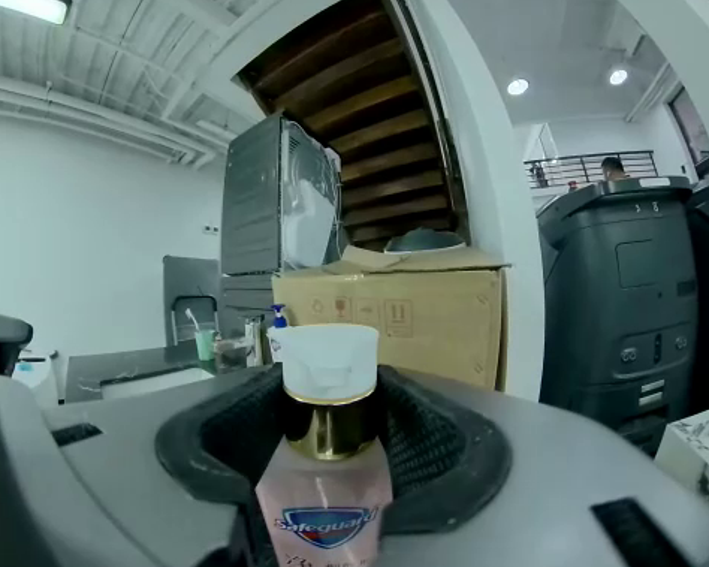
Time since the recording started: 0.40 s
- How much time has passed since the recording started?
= 0.40 s
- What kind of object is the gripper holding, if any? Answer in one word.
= Bottle
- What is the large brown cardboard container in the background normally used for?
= Storing or shipping things
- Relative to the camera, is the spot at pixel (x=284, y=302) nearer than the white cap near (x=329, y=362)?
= No
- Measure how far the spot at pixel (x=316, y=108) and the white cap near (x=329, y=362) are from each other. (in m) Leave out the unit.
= 2.09
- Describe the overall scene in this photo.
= This is a wide-angle view of an indoor room with white walls and exposed pipes along the ceiling. A counter with a sink is on the left, a cardboard box and the underside of wooden stairs are behind the gripper, and large dark equipment stands on the right. A Safeguard product is in the foreground.
